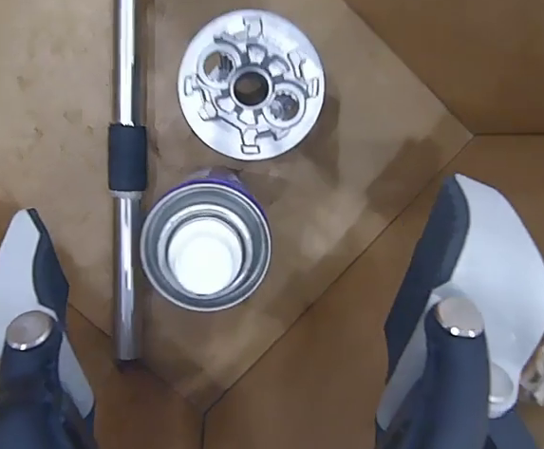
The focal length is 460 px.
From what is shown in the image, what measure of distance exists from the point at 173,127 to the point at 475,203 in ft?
0.560

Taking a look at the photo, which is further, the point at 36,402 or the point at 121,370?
the point at 121,370

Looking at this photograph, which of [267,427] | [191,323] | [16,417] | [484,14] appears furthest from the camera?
[191,323]

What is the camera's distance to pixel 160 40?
0.222 meters

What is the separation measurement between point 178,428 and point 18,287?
0.589 ft

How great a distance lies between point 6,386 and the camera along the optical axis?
0.075m

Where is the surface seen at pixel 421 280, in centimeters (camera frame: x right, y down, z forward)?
(2.9, 1.2, 9.3)

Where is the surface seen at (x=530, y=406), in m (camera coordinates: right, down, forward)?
(0.065, 0.047, 0.122)

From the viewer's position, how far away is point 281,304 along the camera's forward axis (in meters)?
0.261

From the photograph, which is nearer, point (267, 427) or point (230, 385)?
point (267, 427)

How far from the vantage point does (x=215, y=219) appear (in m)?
0.187

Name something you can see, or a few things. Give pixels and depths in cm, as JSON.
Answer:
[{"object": "round metal disc", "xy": [251, 81], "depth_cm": 18.4}, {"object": "purple can", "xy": [204, 248], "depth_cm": 18.8}, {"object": "metal rod", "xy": [127, 54], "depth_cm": 21.2}]

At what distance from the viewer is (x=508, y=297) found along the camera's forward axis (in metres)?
0.084

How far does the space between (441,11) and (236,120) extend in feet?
0.295

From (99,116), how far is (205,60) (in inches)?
3.15

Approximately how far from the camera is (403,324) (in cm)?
9.4

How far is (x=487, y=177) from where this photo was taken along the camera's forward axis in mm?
209

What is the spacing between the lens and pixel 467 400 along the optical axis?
7.1 cm
